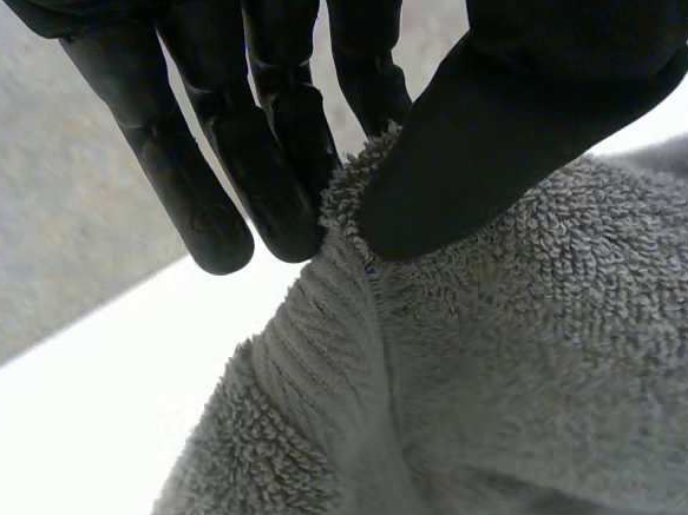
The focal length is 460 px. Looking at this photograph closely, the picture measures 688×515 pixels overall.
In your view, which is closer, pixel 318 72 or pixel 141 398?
pixel 141 398

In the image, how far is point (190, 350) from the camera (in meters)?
0.43

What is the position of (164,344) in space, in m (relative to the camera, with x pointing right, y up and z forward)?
(-0.180, -0.088, 0.463)

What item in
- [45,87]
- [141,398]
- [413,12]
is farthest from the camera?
[413,12]

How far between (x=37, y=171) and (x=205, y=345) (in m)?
0.37

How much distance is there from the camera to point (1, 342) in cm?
61.2

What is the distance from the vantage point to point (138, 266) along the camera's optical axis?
2.199 ft

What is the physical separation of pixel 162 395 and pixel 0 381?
13.10 inches

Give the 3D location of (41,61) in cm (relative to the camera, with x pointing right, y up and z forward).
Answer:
(-37.1, 24.1, 57.1)

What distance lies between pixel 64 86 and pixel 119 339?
1.090 feet

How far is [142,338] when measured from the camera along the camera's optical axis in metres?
0.50

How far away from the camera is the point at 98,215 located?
2.078ft

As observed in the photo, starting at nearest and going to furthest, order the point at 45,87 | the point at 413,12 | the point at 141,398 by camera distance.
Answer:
the point at 141,398 < the point at 45,87 < the point at 413,12

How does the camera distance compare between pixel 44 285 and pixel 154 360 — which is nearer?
pixel 154 360

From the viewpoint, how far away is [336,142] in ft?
2.55

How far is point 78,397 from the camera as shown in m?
0.44

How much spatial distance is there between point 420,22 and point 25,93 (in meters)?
0.61

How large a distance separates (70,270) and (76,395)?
24.5 cm

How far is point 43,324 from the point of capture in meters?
0.63

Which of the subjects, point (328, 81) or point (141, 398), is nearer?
point (141, 398)

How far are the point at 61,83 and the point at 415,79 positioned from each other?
1.789ft

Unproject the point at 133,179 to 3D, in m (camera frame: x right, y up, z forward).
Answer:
(-0.292, 0.108, 0.645)

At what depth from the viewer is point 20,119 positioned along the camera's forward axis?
1.882 feet
